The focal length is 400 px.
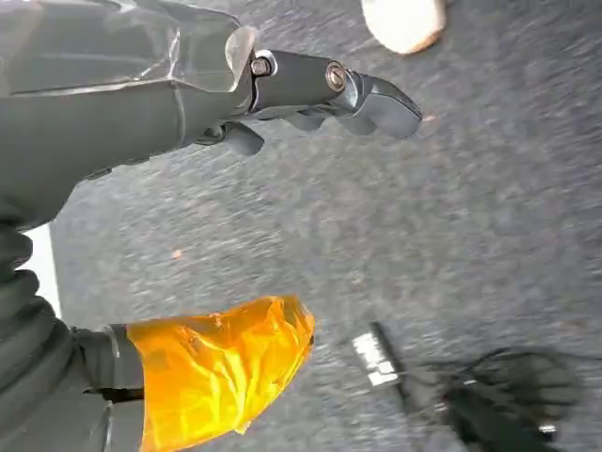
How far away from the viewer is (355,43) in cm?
75.2

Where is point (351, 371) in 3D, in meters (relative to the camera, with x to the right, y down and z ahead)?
(0.092, 0.266, 0.733)

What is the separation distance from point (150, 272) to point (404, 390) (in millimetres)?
661

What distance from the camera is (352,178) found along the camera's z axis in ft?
2.45

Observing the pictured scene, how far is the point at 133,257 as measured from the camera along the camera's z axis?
41.14 inches

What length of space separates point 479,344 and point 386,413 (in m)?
0.21

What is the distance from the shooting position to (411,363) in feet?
2.23

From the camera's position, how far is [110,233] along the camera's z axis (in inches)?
42.97

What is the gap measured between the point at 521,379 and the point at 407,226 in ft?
0.96

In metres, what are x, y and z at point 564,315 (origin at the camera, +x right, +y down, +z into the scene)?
(0.385, 0.131, 0.569)

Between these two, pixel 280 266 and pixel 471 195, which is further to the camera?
pixel 280 266

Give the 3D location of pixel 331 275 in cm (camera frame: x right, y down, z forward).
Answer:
(5.8, 9.4, 76.1)

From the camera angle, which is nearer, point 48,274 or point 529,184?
point 529,184

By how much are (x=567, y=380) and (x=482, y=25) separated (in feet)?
1.84

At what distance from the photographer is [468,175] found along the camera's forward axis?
64.4cm

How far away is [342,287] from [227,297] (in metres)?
0.28

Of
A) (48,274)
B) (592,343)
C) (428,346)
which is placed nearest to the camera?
(592,343)

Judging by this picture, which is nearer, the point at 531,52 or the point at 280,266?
the point at 531,52

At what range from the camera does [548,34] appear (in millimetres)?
591

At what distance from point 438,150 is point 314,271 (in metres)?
0.32

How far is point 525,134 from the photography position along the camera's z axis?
604mm

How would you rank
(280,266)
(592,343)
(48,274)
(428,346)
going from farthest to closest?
1. (48,274)
2. (280,266)
3. (428,346)
4. (592,343)

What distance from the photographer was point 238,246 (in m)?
0.87
